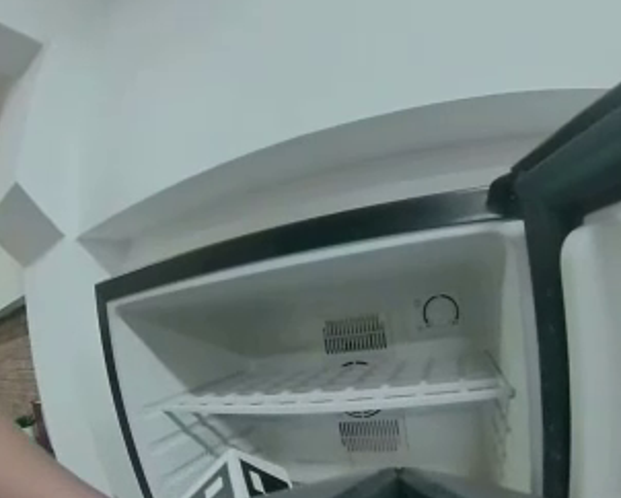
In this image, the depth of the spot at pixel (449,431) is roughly 334 millimetres.
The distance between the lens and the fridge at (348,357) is 407 millimetres.
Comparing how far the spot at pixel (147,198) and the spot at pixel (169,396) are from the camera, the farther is the spot at pixel (147,198).
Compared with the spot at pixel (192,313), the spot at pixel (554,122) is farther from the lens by 77 millimetres.
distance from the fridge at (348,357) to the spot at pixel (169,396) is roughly 230 millimetres
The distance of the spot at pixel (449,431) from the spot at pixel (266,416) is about 283 millimetres.
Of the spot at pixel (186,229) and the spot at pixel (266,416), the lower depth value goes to the spot at pixel (266,416).
